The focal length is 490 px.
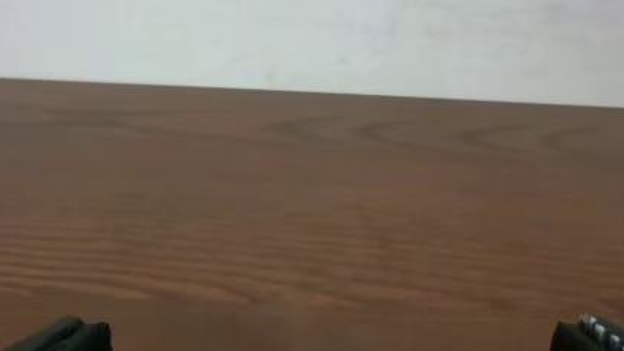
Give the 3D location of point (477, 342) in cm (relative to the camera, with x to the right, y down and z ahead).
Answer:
(10.2, 10.4, 29.8)

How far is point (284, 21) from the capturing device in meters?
0.573

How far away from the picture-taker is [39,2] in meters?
0.574

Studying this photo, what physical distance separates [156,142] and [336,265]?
24.7cm

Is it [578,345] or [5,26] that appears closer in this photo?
[578,345]

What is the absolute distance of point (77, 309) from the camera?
0.314m

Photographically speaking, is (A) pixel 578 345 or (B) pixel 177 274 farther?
(B) pixel 177 274

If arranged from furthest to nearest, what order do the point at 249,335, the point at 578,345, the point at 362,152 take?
1. the point at 362,152
2. the point at 249,335
3. the point at 578,345

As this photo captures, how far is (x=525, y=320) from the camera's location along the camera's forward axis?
314 mm

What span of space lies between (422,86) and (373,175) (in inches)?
8.02

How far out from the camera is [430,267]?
0.354 meters

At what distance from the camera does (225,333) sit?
0.988ft

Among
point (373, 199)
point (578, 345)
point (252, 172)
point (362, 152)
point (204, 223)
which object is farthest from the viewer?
point (362, 152)

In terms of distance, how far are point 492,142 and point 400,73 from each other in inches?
5.83

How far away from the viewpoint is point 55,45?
601mm

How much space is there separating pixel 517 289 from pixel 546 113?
1.076 ft

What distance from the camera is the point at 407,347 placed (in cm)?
29.4

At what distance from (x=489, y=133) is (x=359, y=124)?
0.145 m

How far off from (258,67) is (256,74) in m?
0.010

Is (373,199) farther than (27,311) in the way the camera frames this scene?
Yes

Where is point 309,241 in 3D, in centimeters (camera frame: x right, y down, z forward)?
(-0.1, 5.1, 37.5)

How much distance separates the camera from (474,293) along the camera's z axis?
333mm

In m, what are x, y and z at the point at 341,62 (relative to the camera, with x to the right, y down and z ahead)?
(0.036, -0.138, 0.596)
